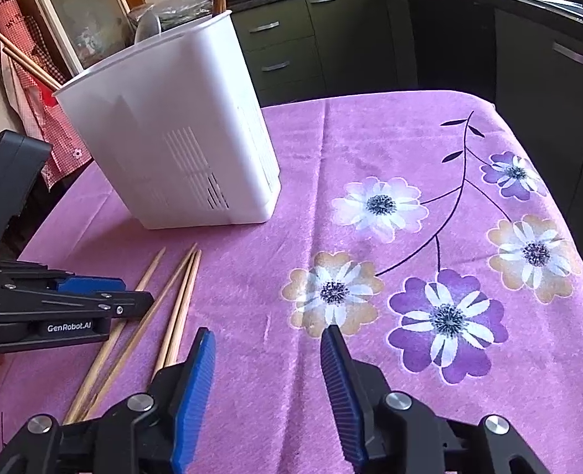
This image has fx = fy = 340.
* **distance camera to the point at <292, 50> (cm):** 153.7
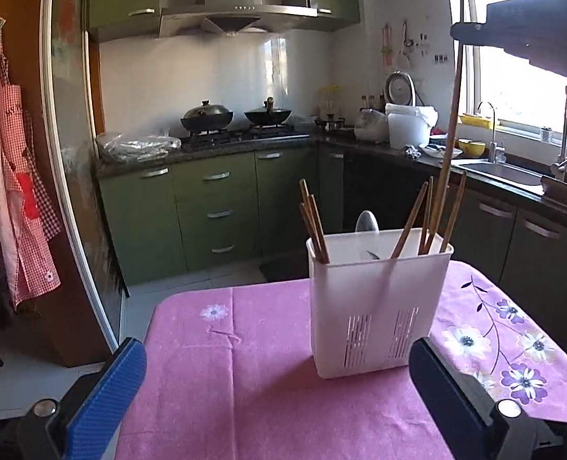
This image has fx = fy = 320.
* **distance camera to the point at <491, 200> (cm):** 86.8
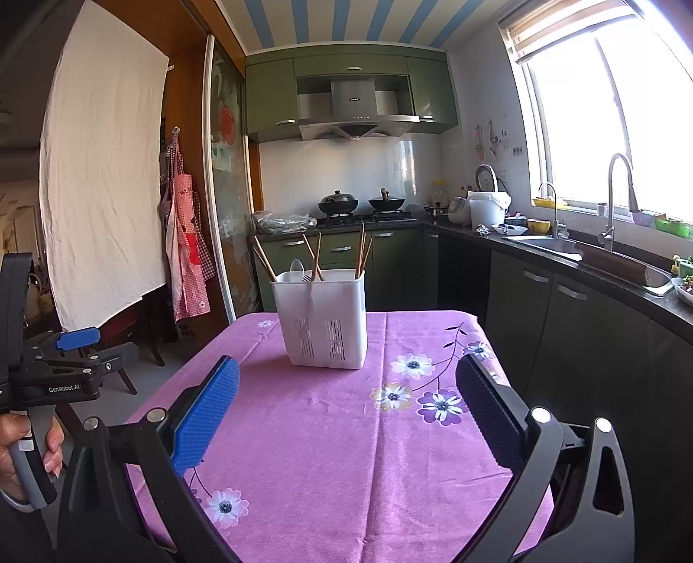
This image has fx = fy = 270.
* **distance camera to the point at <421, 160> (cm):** 228.1
